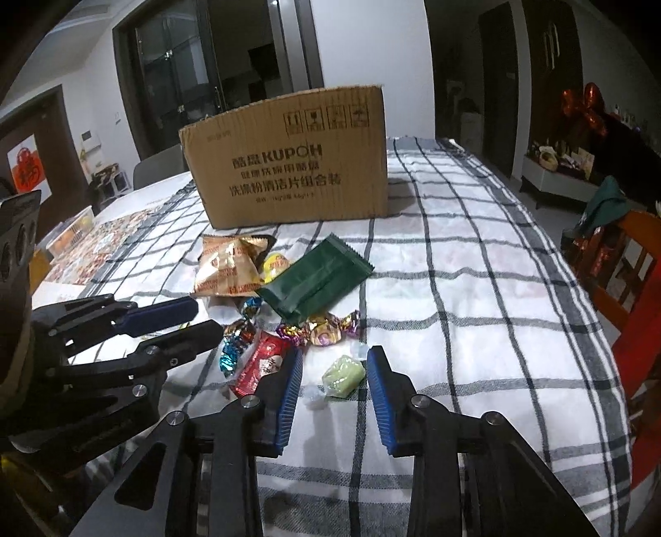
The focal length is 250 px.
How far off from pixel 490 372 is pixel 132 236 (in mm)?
607

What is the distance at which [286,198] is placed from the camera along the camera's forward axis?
0.903ft

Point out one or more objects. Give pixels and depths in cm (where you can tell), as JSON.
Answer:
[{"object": "cardboard box", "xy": [289, 165], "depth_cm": 24.5}, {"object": "pale green candy", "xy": [343, 374], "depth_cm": 14.6}, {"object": "patterned mat", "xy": [95, 244]}, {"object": "red packet", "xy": [262, 364], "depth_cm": 14.7}, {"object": "purple-gold candy", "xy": [322, 331], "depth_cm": 16.6}]

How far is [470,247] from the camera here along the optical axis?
22.9cm

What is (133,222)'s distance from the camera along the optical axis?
479mm

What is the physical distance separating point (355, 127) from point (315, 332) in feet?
0.62

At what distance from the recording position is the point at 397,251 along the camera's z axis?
23.8 centimetres

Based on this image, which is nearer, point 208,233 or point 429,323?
point 429,323

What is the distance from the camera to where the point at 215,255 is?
0.20m

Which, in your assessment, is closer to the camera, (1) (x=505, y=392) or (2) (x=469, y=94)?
(1) (x=505, y=392)

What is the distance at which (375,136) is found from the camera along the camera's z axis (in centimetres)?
21.3

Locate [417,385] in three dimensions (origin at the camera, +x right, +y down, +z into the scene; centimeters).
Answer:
(5.1, 6.1, 14.0)

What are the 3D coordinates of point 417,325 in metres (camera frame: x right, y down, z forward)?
(0.059, 0.029, 0.173)

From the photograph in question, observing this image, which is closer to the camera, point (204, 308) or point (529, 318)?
point (529, 318)

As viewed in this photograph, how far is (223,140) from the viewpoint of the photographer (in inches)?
8.92

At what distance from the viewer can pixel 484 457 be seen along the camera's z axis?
0.177 ft

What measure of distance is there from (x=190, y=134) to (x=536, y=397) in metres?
0.40

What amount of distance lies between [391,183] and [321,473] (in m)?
0.37
